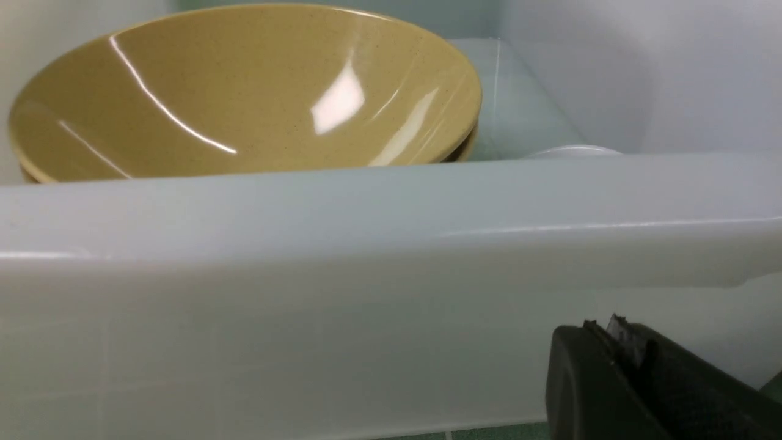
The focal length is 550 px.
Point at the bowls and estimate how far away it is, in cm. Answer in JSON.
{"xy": [244, 91], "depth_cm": 35.8}
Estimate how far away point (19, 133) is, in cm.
23.1
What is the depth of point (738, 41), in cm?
28.1
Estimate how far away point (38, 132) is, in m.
0.248
